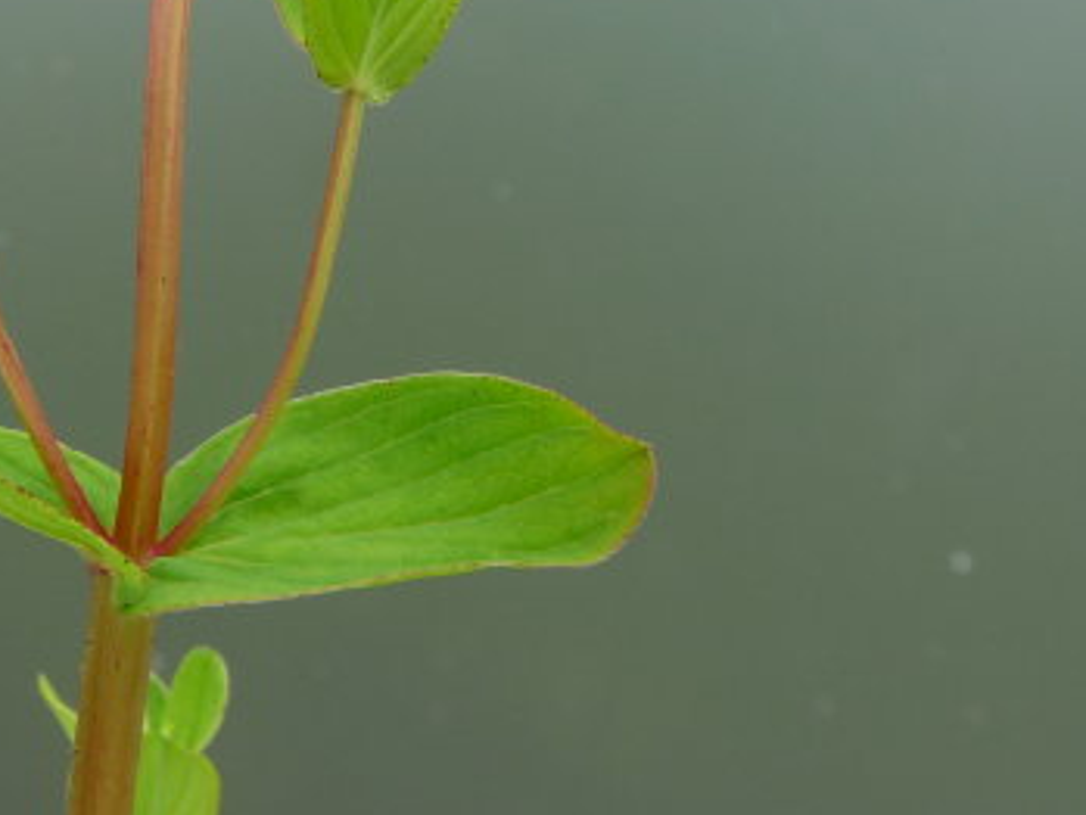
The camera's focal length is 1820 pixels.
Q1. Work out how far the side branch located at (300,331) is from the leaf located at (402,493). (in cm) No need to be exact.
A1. Roughly 1 centimeter.

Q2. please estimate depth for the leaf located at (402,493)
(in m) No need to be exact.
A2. Roughly 0.08 meters.

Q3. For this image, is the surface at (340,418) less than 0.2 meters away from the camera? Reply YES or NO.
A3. YES.

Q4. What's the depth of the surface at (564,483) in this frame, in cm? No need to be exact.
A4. Roughly 8 centimeters.

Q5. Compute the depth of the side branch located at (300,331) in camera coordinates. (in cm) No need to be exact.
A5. Roughly 8 centimeters.

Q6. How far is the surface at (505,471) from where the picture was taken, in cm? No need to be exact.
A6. Roughly 8 centimeters.

